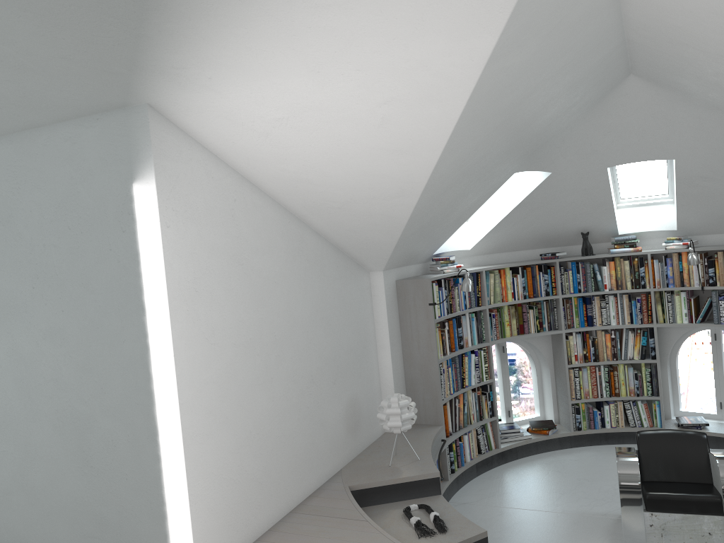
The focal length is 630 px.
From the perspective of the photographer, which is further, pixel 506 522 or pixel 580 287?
pixel 580 287

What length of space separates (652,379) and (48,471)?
5.76 metres

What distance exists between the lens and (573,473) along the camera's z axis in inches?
241

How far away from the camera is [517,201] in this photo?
20.1ft

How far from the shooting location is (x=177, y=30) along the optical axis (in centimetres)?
274

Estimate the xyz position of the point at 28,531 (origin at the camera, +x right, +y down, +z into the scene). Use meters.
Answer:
(-2.09, 1.75, 3.93)

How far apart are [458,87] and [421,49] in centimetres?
33

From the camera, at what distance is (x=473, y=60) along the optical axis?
2769 mm

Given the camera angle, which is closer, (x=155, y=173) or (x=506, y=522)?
(x=155, y=173)

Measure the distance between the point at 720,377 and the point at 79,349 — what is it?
630 centimetres

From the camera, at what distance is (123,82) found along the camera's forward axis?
3149 mm

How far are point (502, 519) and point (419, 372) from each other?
4.65 feet

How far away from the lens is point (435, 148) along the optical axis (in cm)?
352

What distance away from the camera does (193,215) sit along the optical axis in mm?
3572

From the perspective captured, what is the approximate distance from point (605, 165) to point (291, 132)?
3.58 meters

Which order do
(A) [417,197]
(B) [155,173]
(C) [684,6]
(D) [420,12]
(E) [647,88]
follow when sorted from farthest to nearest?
(E) [647,88], (A) [417,197], (B) [155,173], (C) [684,6], (D) [420,12]

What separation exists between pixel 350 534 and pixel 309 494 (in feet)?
2.36

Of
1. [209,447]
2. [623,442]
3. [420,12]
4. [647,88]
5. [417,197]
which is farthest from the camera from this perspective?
[623,442]

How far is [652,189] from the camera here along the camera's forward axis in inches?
724

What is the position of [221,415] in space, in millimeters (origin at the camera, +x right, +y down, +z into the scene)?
(-820, 951, 3662)

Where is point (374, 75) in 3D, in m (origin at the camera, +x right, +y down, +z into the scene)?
(0.06, -0.83, 2.93)

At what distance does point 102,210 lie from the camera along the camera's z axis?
11.5 feet
